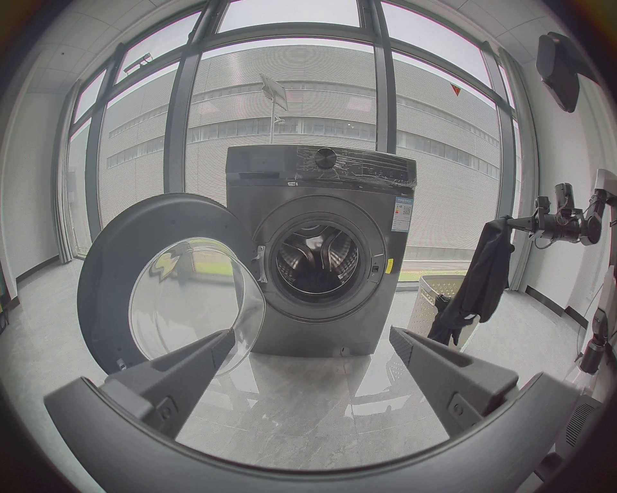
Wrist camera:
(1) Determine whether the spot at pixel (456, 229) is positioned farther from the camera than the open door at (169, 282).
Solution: yes
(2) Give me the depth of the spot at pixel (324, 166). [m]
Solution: about 0.436 m
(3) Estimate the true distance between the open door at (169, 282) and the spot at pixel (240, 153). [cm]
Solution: about 38.8 cm
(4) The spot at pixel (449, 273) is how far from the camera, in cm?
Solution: about 130.5 cm
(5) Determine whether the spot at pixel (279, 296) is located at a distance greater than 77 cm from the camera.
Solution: no
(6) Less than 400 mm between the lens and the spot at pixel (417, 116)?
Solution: no
